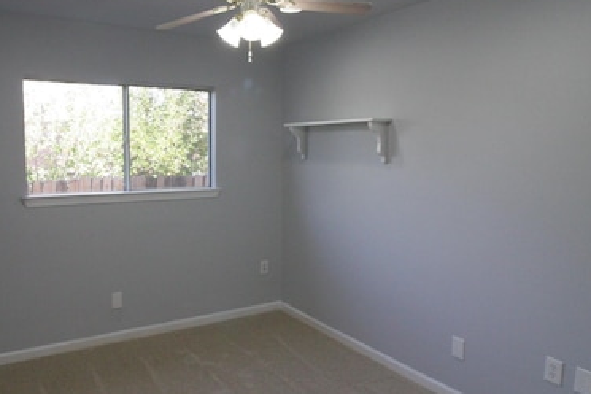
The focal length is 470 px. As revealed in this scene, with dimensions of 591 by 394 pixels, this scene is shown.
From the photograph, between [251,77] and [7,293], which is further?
[251,77]

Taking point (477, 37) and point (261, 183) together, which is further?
point (261, 183)

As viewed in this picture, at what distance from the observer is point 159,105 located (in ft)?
12.2

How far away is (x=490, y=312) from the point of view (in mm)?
2829

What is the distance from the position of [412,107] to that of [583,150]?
102cm

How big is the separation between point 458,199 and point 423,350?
1.03m

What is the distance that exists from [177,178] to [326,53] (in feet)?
5.15

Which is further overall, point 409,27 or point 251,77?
point 251,77

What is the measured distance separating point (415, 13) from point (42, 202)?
281 centimetres

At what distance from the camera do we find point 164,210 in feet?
12.2

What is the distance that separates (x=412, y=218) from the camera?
126 inches

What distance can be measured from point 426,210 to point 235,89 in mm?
1895

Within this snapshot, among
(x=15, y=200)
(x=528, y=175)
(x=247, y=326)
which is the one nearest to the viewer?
(x=528, y=175)

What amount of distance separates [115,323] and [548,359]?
2.85 m

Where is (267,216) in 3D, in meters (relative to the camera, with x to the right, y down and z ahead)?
(-0.27, 0.18, 4.32)

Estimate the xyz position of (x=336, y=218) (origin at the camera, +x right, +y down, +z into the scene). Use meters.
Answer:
(0.30, 0.17, 3.80)

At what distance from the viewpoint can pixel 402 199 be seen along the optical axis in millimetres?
3249

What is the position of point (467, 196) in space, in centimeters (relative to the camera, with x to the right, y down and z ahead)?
(98, -1, 288)

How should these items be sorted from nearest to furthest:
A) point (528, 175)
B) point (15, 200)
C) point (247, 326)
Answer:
point (528, 175) < point (15, 200) < point (247, 326)

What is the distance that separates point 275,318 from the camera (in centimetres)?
423

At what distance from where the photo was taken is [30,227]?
3.14 meters

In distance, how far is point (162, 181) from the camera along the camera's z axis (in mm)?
3772

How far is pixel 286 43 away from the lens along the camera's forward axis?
4.09 meters
